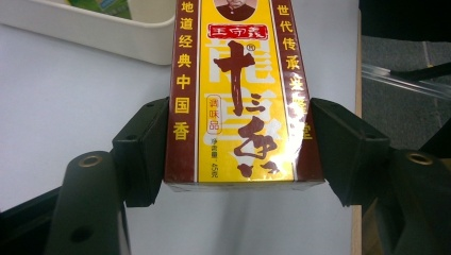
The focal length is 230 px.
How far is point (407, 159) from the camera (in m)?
0.061
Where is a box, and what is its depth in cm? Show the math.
Location: (241, 136)
Opposite edges: (171, 95), (307, 95)
Span in the image = 307 - 171 = 136 px
Actual span ≈ 5.2 cm
Distance from the camera = focal length · actual span / span in the image = 230 · 5.2 / 136 = 8.8 cm
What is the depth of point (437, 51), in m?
1.259
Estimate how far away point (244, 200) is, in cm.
15.9
